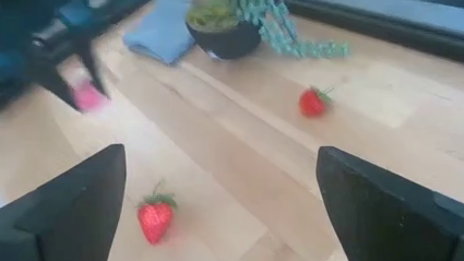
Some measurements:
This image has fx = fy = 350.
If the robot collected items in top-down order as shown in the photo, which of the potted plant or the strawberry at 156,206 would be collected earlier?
the potted plant

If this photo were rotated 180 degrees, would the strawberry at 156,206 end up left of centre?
no

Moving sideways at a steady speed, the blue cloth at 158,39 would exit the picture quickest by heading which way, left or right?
left

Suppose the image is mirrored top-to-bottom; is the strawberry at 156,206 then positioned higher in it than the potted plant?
yes

